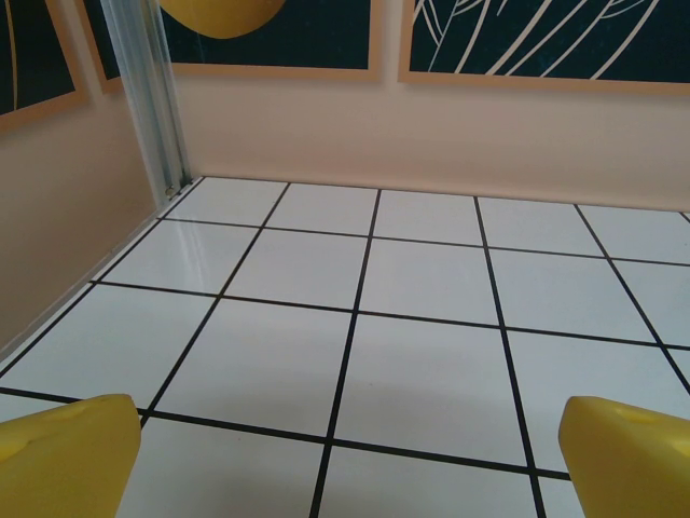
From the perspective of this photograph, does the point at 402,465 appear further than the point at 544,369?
No

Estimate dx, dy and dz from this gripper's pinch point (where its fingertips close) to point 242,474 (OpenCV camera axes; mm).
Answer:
(-49, 67, 107)

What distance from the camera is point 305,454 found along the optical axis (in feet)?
0.688

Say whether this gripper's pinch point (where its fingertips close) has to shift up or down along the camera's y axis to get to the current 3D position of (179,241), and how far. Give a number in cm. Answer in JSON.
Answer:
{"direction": "up", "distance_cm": 5.2}

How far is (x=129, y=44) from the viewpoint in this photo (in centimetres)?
42.2

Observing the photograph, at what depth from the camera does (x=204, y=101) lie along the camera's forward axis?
477 mm

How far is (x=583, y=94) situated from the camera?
41.2 cm

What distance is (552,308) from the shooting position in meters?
0.301

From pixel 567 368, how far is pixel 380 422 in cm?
12.2

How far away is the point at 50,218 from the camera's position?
0.347m

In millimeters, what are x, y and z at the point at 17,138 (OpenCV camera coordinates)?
(-247, -93, 321)

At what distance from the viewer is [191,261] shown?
0.346 meters

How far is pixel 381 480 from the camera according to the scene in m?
0.199

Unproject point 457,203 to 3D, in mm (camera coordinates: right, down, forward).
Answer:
(116, -59, 433)

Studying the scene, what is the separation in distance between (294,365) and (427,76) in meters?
0.322

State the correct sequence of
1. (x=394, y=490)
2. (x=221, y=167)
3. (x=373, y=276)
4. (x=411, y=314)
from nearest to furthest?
(x=394, y=490) < (x=411, y=314) < (x=373, y=276) < (x=221, y=167)

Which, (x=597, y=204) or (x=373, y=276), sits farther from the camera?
(x=597, y=204)

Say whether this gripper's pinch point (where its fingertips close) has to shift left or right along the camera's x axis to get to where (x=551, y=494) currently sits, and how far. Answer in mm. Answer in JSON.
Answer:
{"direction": "right", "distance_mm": 94}

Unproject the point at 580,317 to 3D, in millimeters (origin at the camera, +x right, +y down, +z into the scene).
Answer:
(164, 39, 293)

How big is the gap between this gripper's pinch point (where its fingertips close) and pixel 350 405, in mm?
148

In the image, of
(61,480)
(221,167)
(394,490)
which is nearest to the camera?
(61,480)

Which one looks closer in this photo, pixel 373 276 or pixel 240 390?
pixel 240 390

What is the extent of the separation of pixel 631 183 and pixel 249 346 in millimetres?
429

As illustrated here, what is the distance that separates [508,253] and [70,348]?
0.331 meters

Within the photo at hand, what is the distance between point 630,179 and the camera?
447mm

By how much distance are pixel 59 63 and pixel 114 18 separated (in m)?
0.082

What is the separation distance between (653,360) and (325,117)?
36.6cm
